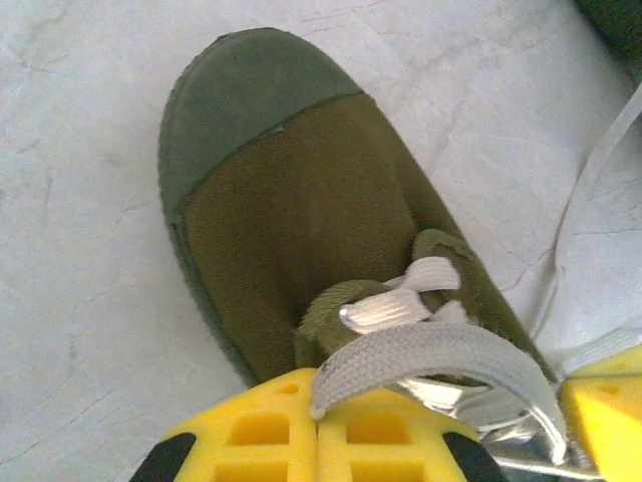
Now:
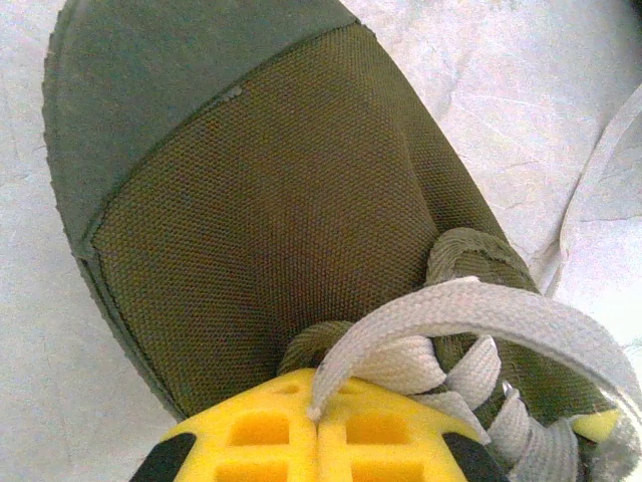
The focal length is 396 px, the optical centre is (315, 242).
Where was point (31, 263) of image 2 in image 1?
[152, 257]
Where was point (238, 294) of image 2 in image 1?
[289, 268]
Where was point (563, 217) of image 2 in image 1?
[554, 230]
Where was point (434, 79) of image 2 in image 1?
[433, 124]
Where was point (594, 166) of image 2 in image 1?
[581, 187]
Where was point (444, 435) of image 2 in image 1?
on the gripper
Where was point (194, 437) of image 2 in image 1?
on the gripper
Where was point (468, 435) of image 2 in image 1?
on the gripper
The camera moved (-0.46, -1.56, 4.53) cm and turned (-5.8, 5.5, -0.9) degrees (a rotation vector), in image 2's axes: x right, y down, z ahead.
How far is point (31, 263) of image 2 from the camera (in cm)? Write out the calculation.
Same point in image 1: (152, 257)
Lens distortion: small
With the camera's turn undone = (152, 257) rotated by (5.8, -5.5, 0.9) degrees = (105, 214)
Disparity in x = 105 - 31 = 74 px
Pixels from centre = 105 - 315 = -210 px
Depth = (focal length × move right - pixels from centre × move ahead) / disparity = (396 × (-0.46) - (-210) × 4.53) / 74 = (-182.16 - (-951.3)) / 74 = 769.14 / 74 = 10.4 cm
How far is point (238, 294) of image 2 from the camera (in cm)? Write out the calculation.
Same point in image 1: (289, 268)
Lens distortion: small
With the camera's turn undone = (289, 268) rotated by (5.8, -5.5, 0.9) degrees = (250, 227)
Disparity in y = 227 - 294 = -67 px
Pixels from centre = 227 - 242 = -15 px
Depth = (focal length × move down - pixels from centre × move ahead) / disparity = (396 × (-1.56) - (-15) × 4.53) / (-67) = (-617.76 - (-67.95)) / (-67) = -549.81 / (-67) = 8.2 cm
